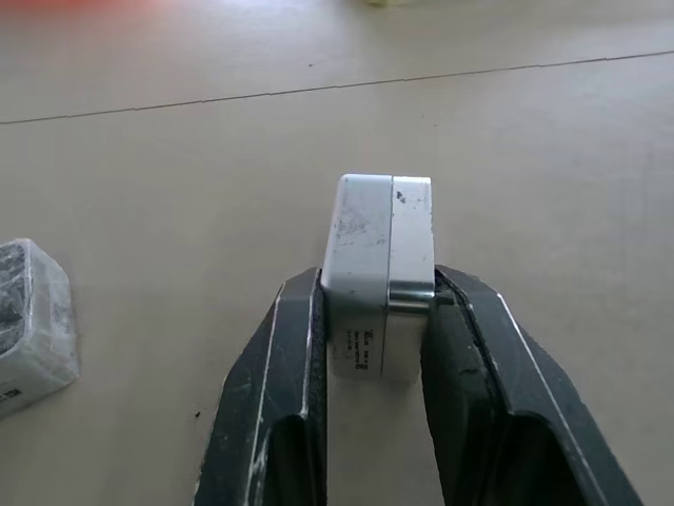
Measured from the camera, the point at (x=255, y=45) is 0.239 metres away.
Measured from the camera, the point at (x=516, y=84) is 0.186 metres away.
Measured from the camera, the point at (x=322, y=461) is 0.063 metres away.
Measured from the camera, the point at (x=419, y=155) is 0.159 metres away.
Measured from the camera, the point at (x=363, y=302) is 0.080 metres away.
Measured from the camera, the point at (x=620, y=356) is 0.103 metres away.
